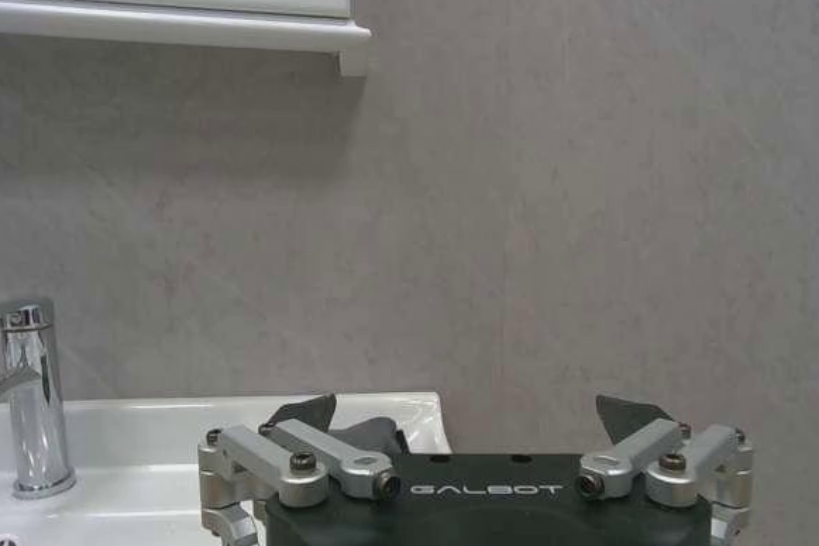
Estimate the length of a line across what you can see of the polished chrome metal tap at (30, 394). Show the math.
Physical span: about 19.4 cm
Opposite edges: (18, 300), (43, 497)
Span in pixels = sqrt((43 - 18)^2 + (497 - 300)^2) = 199 px
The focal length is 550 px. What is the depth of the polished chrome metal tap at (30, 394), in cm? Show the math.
Depth = focal length * physical span / span in pixels = 550 * 19.4 / 199 = 53.6 cm
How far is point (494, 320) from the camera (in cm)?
66.4
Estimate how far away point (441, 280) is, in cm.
64.9
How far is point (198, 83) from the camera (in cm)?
58.6
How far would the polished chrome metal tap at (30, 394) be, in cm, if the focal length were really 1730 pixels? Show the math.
Depth = focal length * physical span / span in pixels = 1730 * 19.4 / 199 = 168.7 cm
